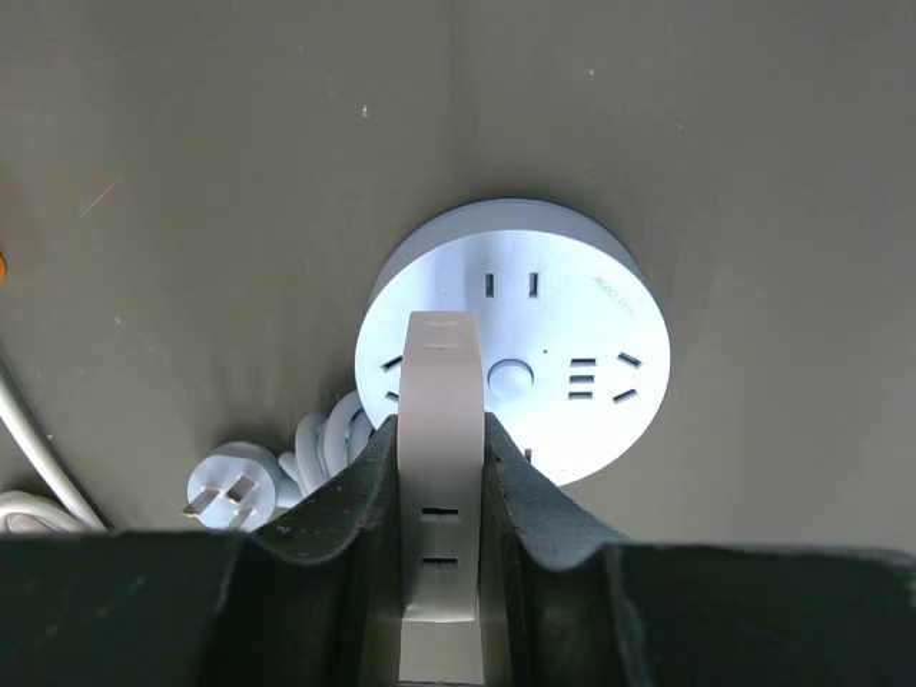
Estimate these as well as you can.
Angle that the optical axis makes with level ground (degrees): 58 deg
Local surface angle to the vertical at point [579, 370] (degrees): 87 deg
